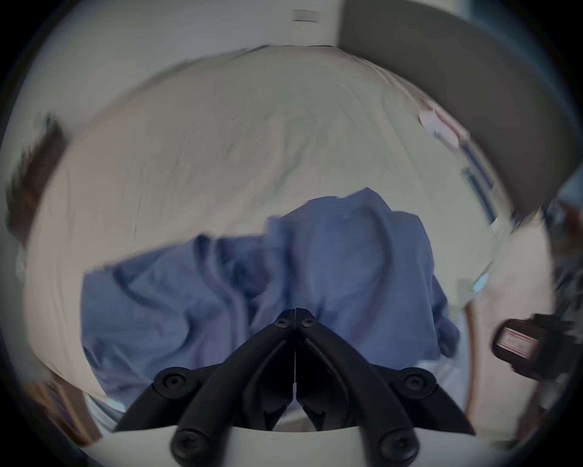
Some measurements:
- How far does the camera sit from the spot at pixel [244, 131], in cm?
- 19.6 cm
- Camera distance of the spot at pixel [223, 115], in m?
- 0.201 m
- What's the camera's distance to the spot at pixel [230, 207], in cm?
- 15.9 cm
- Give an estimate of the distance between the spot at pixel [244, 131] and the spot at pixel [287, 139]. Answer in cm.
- 5.7 cm
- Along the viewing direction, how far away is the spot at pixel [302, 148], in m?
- 0.204 m
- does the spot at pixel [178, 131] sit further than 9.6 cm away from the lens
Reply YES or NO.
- YES
